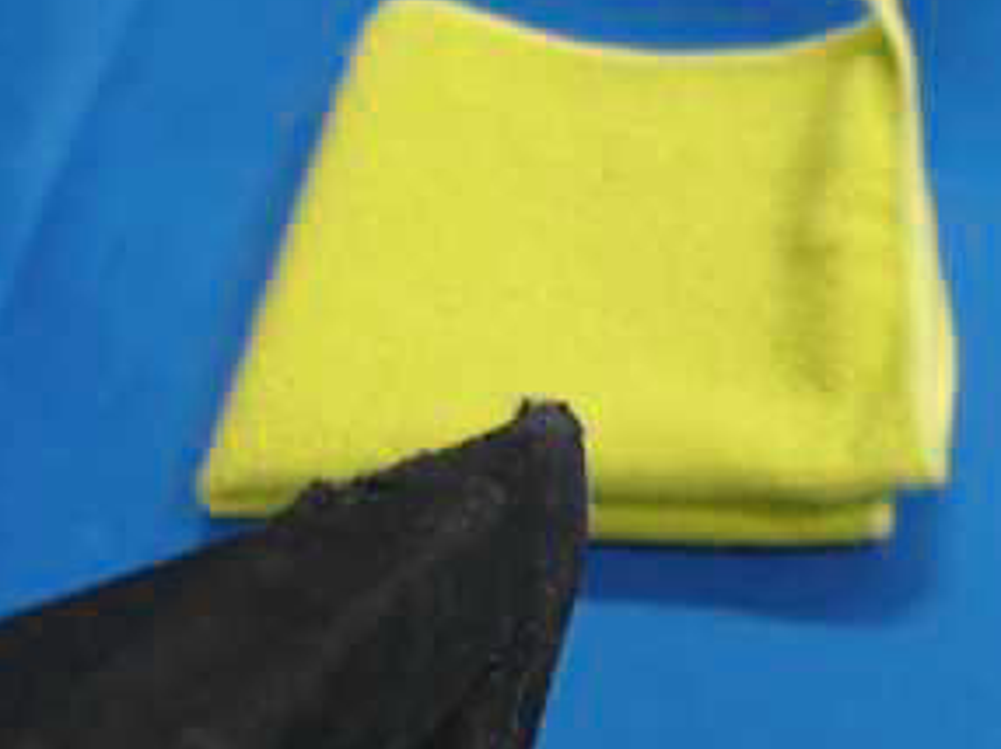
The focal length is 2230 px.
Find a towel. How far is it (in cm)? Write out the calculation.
Pixel: (666, 243)
Endpoints: (278, 262), (939, 262)
Span in the image = 939 - 278 = 661 px
True span ≈ 14.6 cm
Depth = focal length · true span / span in the image = 2230 · 14.6 / 661 = 49.3 cm
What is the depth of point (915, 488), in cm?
46.9
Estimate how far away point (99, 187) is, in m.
0.53
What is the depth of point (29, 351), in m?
0.49
